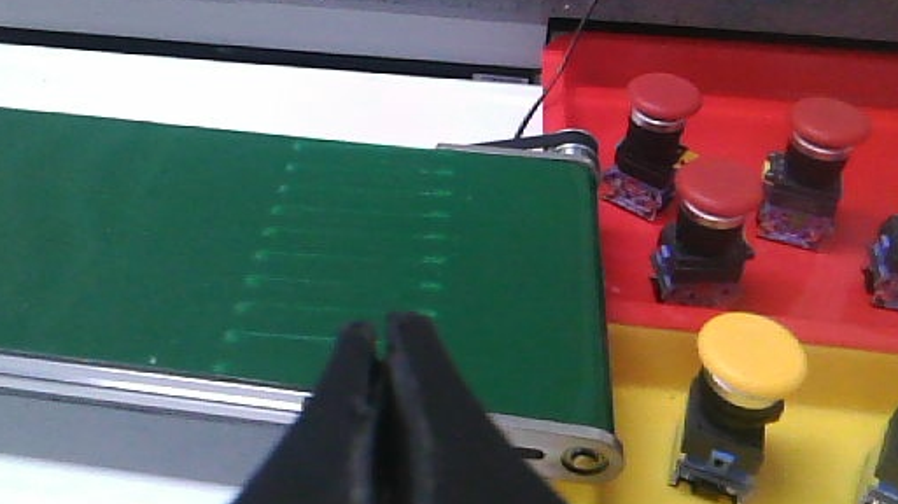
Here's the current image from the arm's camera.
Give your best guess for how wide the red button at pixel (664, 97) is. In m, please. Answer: 0.035 meters
